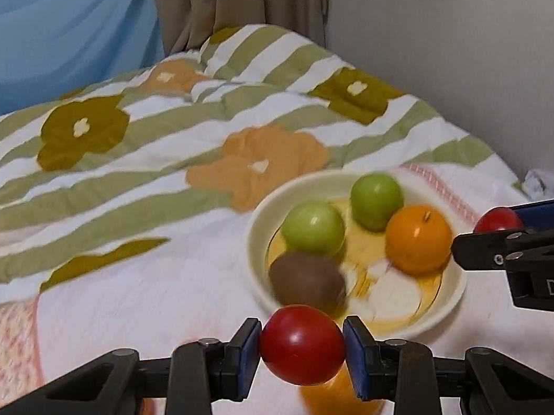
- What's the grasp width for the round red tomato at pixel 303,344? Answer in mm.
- Approximately 31 mm.
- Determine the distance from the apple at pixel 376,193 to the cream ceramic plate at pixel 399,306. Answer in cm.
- The distance is about 10.7 cm.
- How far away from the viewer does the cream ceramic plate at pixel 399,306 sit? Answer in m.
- Close to 0.317 m.
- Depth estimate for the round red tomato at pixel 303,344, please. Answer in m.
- About 0.133 m.
